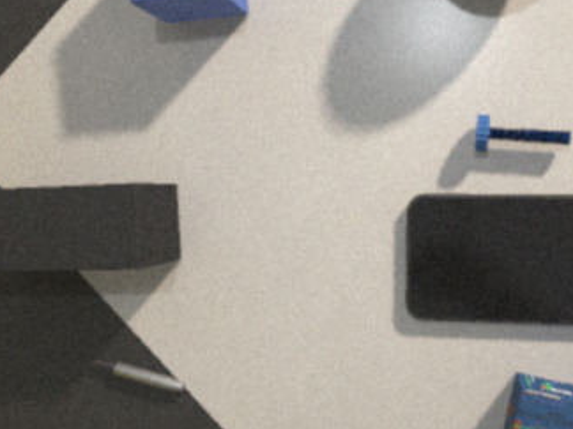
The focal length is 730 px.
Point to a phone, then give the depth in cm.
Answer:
(547, 258), 37.5 cm

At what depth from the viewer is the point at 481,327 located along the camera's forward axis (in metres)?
0.392

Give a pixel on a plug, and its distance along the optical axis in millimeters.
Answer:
(144, 375), 431 millimeters

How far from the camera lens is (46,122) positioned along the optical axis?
0.447 metres

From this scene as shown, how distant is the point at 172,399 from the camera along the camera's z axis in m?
0.436

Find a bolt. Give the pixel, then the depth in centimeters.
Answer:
(515, 135), 37.3 centimeters

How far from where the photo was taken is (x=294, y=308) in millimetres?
416

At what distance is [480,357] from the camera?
15.46 inches
